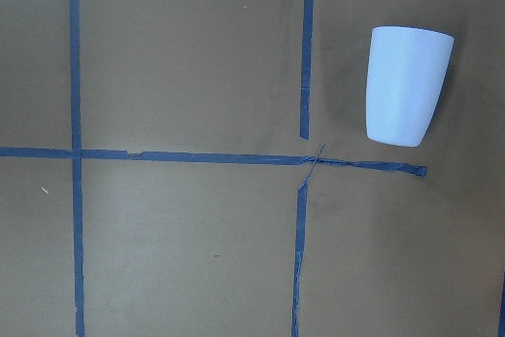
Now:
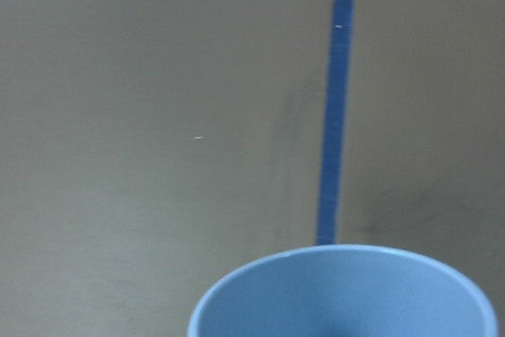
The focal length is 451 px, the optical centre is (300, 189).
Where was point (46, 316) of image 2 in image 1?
[173, 101]
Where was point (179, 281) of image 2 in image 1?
[238, 79]
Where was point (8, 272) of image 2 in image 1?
[153, 80]
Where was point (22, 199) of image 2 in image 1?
[160, 43]
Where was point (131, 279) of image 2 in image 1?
[215, 79]
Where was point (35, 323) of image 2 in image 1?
[168, 106]
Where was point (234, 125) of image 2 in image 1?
[261, 1]
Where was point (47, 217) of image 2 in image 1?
[172, 51]
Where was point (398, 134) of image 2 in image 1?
[338, 1]
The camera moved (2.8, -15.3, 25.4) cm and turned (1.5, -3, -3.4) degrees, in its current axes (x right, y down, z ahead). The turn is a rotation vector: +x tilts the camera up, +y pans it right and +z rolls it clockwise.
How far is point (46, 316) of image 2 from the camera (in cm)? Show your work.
In image 1: (173, 101)
Lens distortion: small
Without the rotation = (173, 101) rotated by (-1.5, 3, 3.4) degrees = (204, 108)
Shift in y = 108 - 316 = -208 px
Pixels from centre = 108 - 189 = -81 px
Depth = (focal length × move down - pixels from centre × move ahead) / shift = (451 × (-15.3) - (-81) × 25.4) / (-208) = (-6900.3 - (-2057.4)) / (-208) = -4842.9 / (-208) = 23.3 cm
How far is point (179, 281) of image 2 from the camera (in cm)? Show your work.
In image 1: (238, 79)
Lens distortion: small
Without the rotation = (238, 79) rotated by (-1.5, 3, 3.4) degrees = (268, 89)
Shift in y = 89 - 281 = -192 px
Pixels from centre = 89 - 189 = -100 px
Depth = (focal length × move down - pixels from centre × move ahead) / shift = (451 × (-15.3) - (-100) × 25.4) / (-192) = (-6900.3 - (-2540)) / (-192) = -4360.3 / (-192) = 22.7 cm
